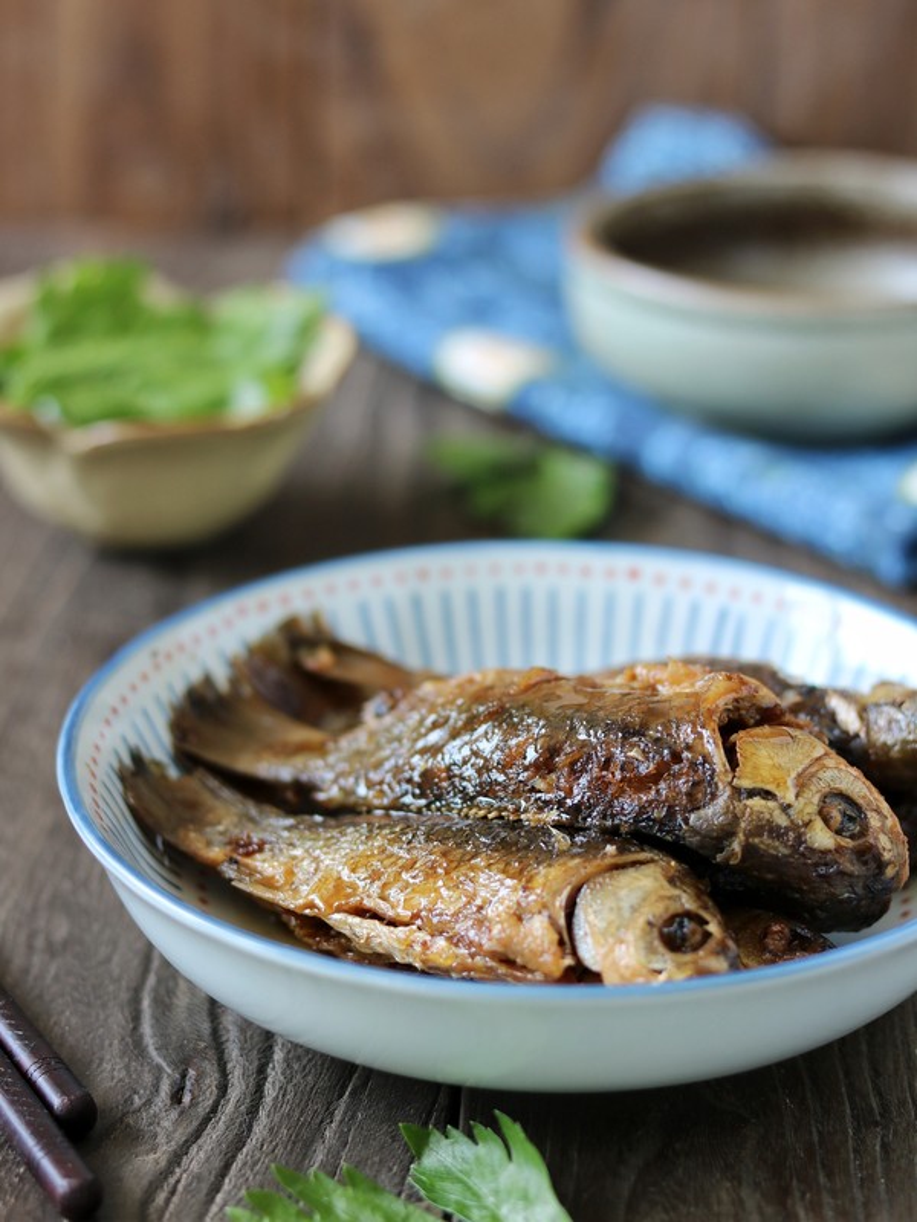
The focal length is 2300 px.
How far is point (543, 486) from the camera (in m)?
0.698
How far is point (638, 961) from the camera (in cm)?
38.3
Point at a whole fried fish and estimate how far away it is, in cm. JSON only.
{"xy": [448, 889], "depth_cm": 41.2}
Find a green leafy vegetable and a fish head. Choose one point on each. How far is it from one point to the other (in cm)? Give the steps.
Green leafy vegetable: at (528, 484), depth ~ 70.1 cm
Fish head: at (650, 924), depth ~ 38.5 cm
Difference in the image plane ~ 9.2 cm
Depth difference = 70.1 - 38.5 = 31.6 cm
Straight-line distance = sqrt(difference in the image plane**2 + depth difference**2) = sqrt(9.2**2 + 31.6**2) = 32.9 cm
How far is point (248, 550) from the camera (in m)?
0.684
